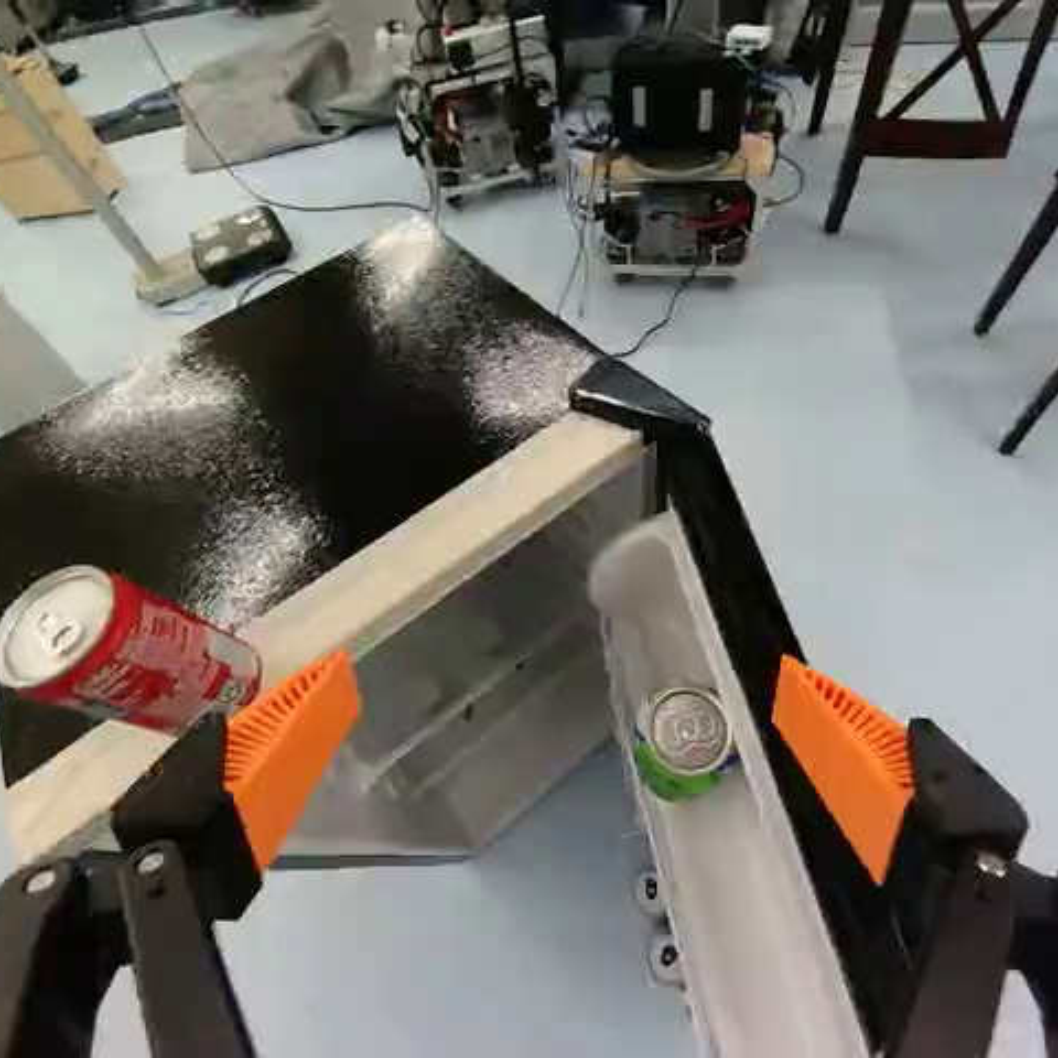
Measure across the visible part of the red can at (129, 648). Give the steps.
Actual size ~ 6.6 cm
Endpoints: (104, 720), (150, 594)
Size in the image = sqrt((150 - 104)**2 + (720 - 594)**2) = 134 px
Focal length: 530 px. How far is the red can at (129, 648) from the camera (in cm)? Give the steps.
Depth = focal length * actual size / size in the image = 530 * 6.6 / 134 = 26.1 cm
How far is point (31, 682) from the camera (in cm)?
22.6
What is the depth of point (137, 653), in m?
0.250
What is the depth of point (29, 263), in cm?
246.8
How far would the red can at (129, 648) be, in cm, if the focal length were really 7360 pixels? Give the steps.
Depth = focal length * actual size / size in the image = 7360 * 6.6 / 134 = 362.5 cm
